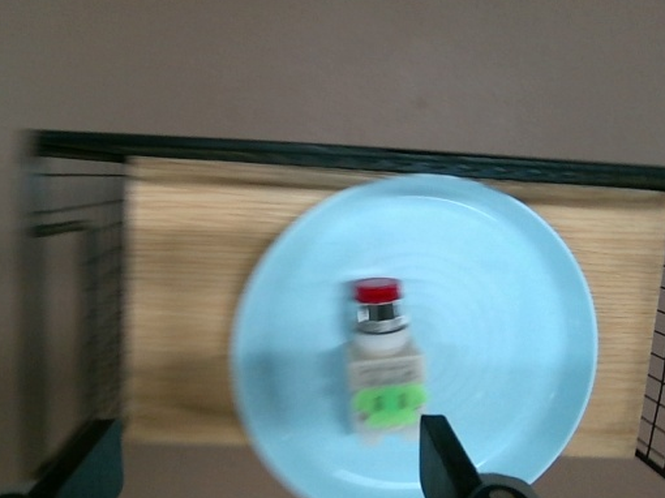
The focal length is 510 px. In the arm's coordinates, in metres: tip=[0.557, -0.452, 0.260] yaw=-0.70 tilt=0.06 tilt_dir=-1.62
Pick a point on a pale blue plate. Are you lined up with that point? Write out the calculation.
Pale blue plate: at (497, 299)
Where the gripper would land: (278, 330)
Offset right in the picture ≈ 0.119 m
Offset up in the picture ≈ 0.011 m
Picture right, in the arm's axes = (cos(yaw), sin(yaw)) = (cos(-0.70), sin(-0.70)) = (0.765, -0.644)
Picture up, in the arm's axes = (-sin(yaw), cos(yaw)) = (0.644, 0.765)
Move = offset right × picture right + offset up × picture up = 0.119 × (0.765, -0.644) + 0.011 × (0.644, 0.765) = (0.098, -0.068) m
Target = tip + move = (0.557, -0.452) + (0.098, -0.068) = (0.655, -0.520) m
Distance to move = √(0.098² + (-0.068)²) = 0.119 m
Lined up (within 0.02 m)? 0.119 ≥ 0.02, so no
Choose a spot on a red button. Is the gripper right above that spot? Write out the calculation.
Red button: at (381, 355)
Where the gripper would land: (278, 330)
Offset right in the picture ≈ 0.053 m
Offset up in the picture ≈ -0.015 m
Picture right, in the arm's axes = (cos(yaw), sin(yaw)) = (cos(-0.70), sin(-0.70)) = (0.765, -0.644)
Picture up, in the arm's axes = (-sin(yaw), cos(yaw)) = (0.644, 0.765)
Move = offset right × picture right + offset up × picture up = 0.053 × (0.765, -0.644) + (-0.015) × (0.644, 0.765) = (0.031, -0.046) m
Target = tip + move = (0.557, -0.452) + (0.031, -0.046) = (0.588, -0.498) m
Distance to move = √(0.031² + (-0.046)²) = 0.055 m
Lined up (within 0.02 m)? 0.055 ≥ 0.02, so no
